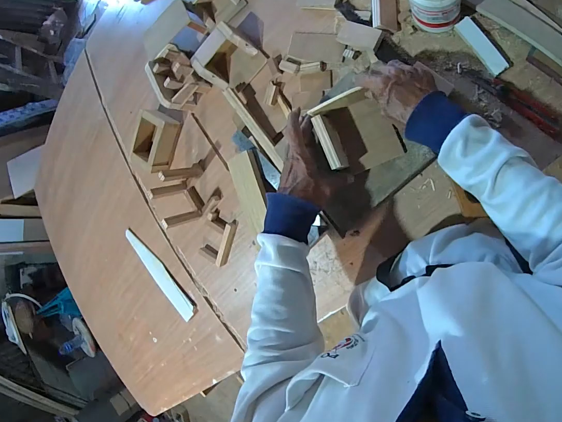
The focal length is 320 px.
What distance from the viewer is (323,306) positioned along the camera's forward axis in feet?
1.877

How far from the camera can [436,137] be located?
31.6 cm

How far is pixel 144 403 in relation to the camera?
3.349 ft

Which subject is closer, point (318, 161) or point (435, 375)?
point (435, 375)

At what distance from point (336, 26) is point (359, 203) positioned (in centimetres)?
31.9

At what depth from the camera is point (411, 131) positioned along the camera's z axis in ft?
1.092

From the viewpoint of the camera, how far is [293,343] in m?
0.375

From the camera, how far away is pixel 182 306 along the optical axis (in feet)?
2.488

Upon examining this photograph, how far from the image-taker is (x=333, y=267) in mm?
554

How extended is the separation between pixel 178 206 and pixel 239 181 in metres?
0.205

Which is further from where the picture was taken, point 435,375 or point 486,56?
point 486,56

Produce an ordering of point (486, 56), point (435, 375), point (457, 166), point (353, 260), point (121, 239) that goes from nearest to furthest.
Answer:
point (435, 375)
point (457, 166)
point (486, 56)
point (353, 260)
point (121, 239)

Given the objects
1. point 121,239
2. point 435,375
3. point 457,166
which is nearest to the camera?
point 435,375

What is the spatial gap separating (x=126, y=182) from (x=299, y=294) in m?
0.652

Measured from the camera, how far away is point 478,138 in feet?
0.936

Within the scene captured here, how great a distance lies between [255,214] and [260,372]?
0.974ft

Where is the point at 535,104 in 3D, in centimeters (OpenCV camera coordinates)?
(37.2, -17.7, 35.2)

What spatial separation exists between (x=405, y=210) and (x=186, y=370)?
0.754 m

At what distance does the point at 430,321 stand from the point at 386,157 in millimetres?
281

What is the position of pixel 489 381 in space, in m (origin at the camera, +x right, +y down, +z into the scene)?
(0.119, 0.100, 0.139)

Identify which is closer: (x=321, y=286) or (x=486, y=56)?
(x=486, y=56)

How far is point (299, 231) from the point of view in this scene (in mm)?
413

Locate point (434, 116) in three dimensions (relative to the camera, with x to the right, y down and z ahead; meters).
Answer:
(0.163, -0.108, 0.311)
